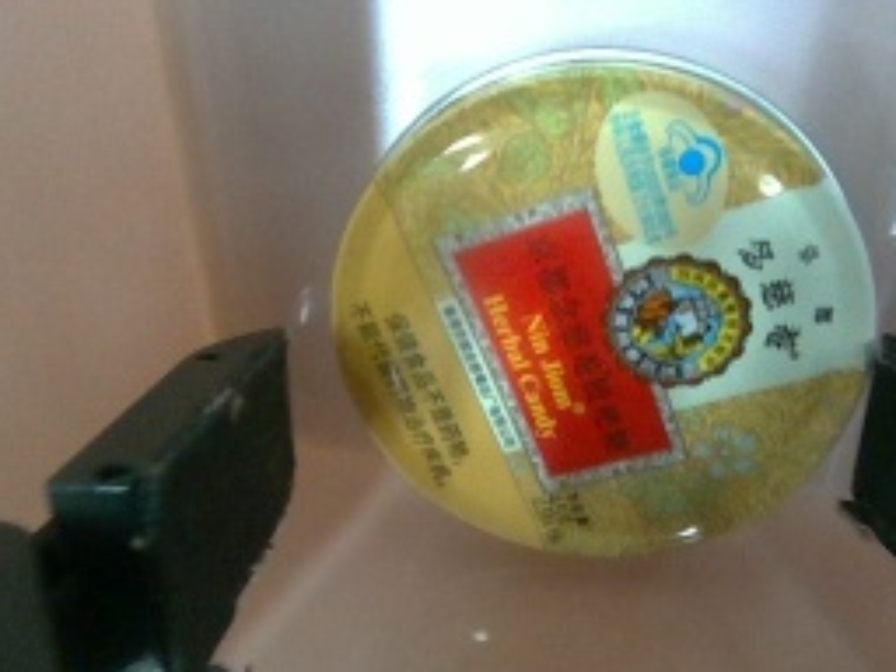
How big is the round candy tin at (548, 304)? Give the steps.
Physical size ≈ 6.4 cm
Endpoints: (334, 304), (873, 304)
Size in pixels = 873 - 334 = 539 px
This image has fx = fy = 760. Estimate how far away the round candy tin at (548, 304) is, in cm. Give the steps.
Distance = focal length * physical size / size in pixels = 760 * 6.4 / 539 = 9.0 cm
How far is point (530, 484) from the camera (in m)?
0.11
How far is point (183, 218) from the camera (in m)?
0.12
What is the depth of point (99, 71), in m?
0.11
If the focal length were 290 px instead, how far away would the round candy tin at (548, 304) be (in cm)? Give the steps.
Distance = focal length * physical size / size in pixels = 290 * 6.4 / 539 = 3.4 cm
